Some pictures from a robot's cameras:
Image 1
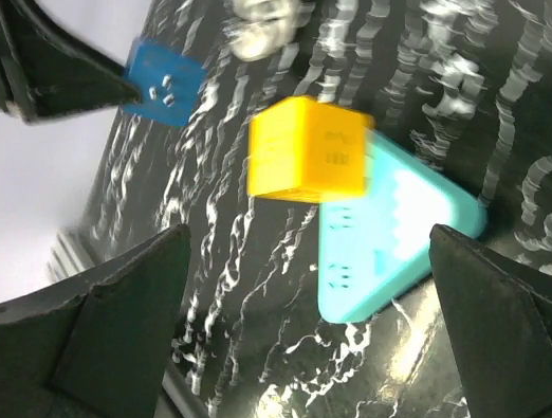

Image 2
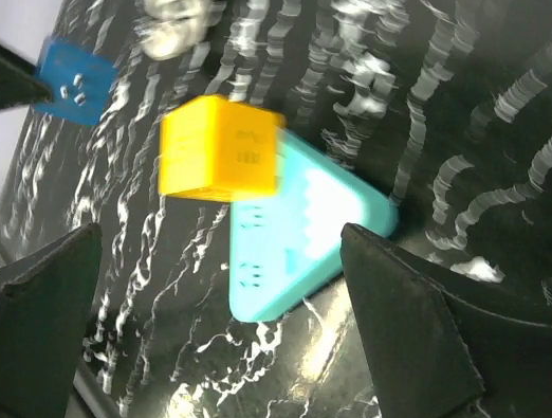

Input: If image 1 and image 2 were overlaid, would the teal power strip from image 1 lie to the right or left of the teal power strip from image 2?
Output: Right.
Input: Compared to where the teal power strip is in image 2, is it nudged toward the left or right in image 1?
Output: Right.
